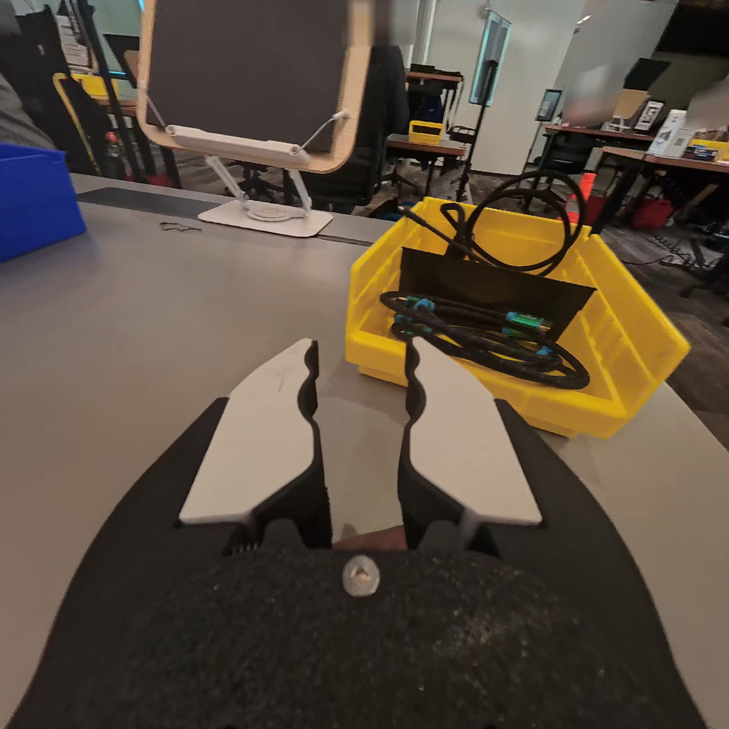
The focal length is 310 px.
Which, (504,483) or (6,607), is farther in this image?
(6,607)

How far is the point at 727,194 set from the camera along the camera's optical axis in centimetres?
341.2

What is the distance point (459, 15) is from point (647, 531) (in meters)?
7.20

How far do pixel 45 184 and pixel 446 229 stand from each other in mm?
534

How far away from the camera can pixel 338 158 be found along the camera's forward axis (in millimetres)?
450

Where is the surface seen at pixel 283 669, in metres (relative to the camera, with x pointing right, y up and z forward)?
(-0.011, -0.040, 0.040)

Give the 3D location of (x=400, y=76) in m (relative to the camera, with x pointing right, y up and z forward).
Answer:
(0.170, 1.381, 1.469)

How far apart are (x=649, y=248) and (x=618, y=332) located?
4092 millimetres

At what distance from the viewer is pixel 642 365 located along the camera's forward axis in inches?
7.95

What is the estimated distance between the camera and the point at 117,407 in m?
0.23

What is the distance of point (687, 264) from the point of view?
9.052 ft

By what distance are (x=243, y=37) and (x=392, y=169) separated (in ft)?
15.07

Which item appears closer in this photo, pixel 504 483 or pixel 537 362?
pixel 504 483

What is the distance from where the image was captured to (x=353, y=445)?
0.741 ft

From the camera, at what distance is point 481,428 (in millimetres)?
82

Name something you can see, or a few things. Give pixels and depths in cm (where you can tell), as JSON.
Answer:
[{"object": "thinner black cord", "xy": [524, 221]}, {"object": "yellow bin", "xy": [541, 405], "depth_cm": 21.7}, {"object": "coiled hdmi cables", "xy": [485, 347]}]

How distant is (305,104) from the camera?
0.43 meters
